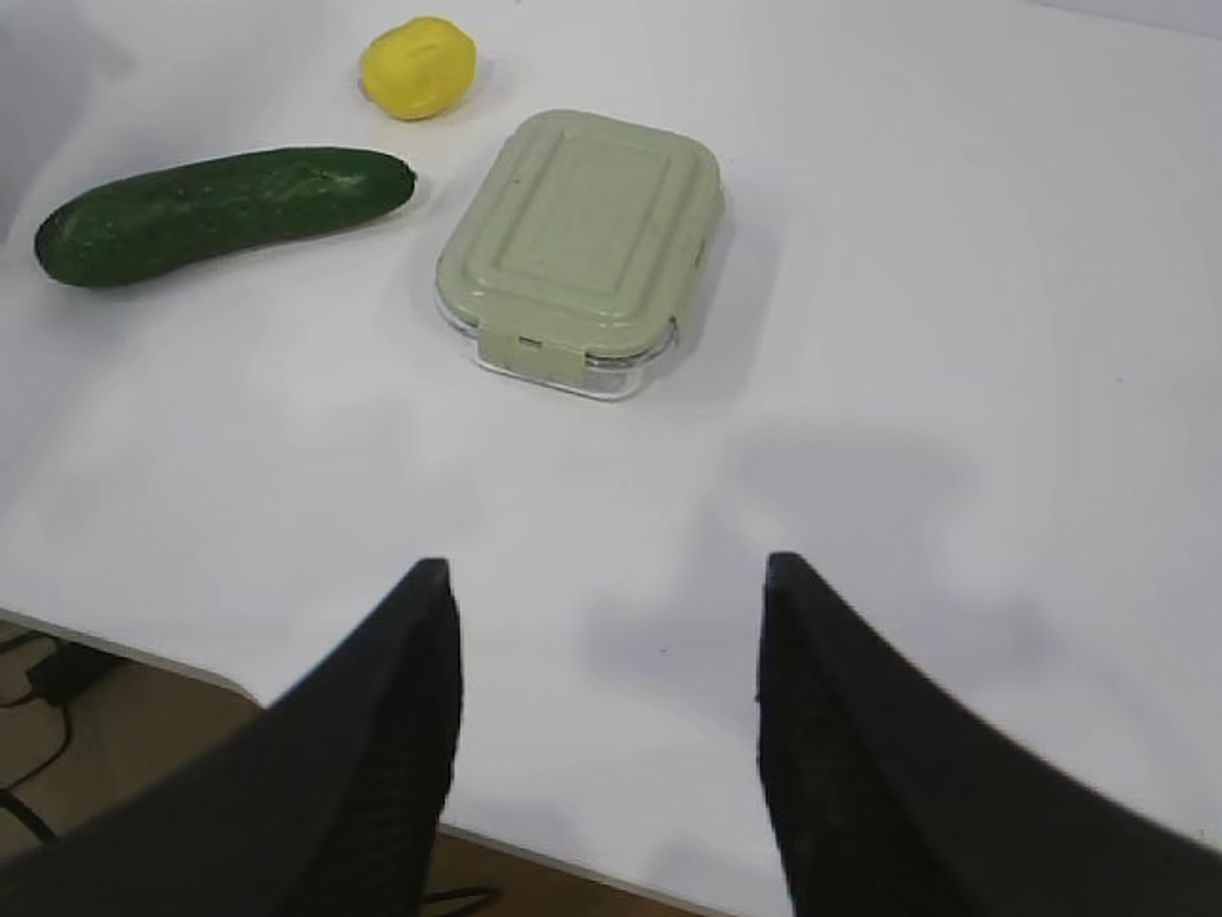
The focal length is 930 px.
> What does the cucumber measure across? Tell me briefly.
Roughly 1.6 inches.
